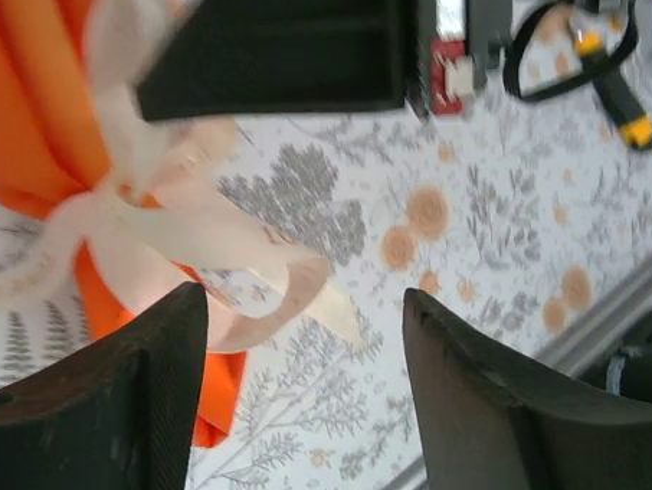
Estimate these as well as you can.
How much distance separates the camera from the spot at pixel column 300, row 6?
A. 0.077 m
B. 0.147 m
B.
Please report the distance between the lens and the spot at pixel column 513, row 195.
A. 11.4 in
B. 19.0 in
B.
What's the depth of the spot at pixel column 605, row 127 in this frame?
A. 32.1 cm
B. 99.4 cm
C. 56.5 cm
C.
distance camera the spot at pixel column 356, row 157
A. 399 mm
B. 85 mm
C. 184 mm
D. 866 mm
A.
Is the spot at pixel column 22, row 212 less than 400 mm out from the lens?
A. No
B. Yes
B.
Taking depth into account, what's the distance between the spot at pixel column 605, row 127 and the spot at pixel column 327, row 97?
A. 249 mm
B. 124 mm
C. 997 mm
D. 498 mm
D.
